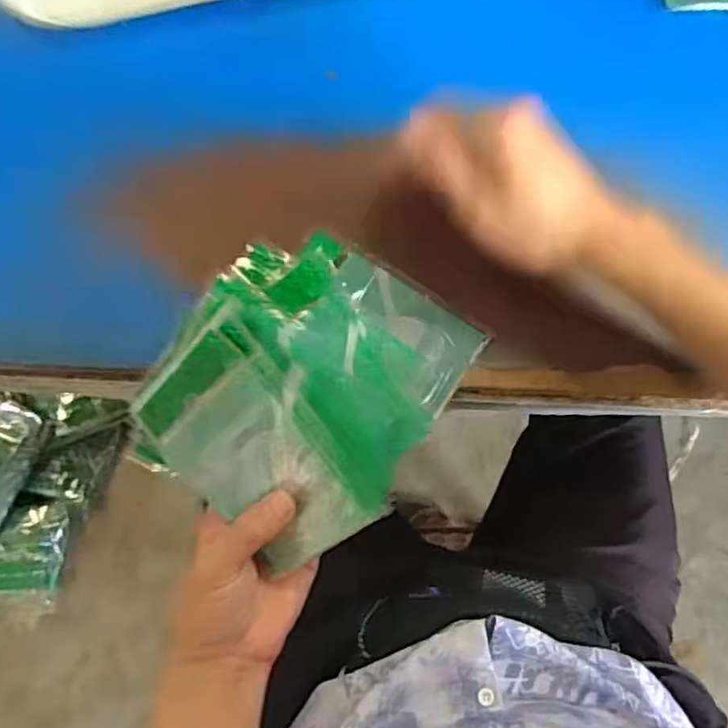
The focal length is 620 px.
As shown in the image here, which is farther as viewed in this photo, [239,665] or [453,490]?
[453,490]

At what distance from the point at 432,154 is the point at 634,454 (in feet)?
1.461

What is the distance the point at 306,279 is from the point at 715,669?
3.395 ft

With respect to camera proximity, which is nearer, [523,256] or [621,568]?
[523,256]

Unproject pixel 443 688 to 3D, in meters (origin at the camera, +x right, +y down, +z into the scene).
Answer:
(0.057, 0.225, 0.431)

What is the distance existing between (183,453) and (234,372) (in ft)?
0.256

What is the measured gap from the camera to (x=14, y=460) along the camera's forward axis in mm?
1013

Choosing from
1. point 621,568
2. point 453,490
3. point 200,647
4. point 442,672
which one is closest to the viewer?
point 200,647

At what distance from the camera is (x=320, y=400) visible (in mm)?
361

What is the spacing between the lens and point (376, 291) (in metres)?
0.403

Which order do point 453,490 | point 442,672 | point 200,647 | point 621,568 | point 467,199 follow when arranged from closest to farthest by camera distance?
point 467,199 → point 200,647 → point 442,672 → point 621,568 → point 453,490

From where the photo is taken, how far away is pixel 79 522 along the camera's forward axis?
1122 millimetres

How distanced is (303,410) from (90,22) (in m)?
0.326

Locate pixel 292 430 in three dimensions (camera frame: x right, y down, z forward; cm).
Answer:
(-3.7, 3.6, 34.2)

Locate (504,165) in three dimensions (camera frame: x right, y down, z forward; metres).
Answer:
(0.076, -0.106, 0.320)

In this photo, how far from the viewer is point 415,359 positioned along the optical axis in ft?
1.303

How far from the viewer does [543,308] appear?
44.0 cm

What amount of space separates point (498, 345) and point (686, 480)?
0.841m

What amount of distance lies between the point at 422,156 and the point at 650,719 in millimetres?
397

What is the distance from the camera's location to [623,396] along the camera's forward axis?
0.405m

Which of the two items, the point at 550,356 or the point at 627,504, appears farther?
the point at 627,504

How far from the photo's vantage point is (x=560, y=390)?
39.7cm

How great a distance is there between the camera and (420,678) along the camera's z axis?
0.426 m
